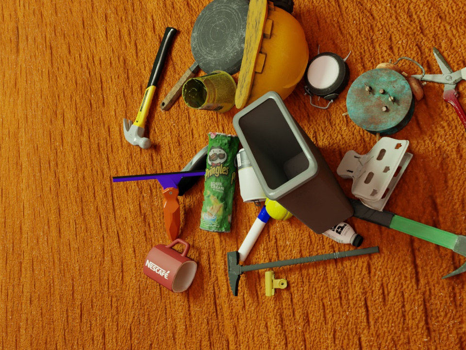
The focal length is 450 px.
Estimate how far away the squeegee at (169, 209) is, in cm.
105.7
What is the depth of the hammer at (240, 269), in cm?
90.8
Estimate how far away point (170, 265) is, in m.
1.020
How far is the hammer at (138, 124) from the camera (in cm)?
117.4
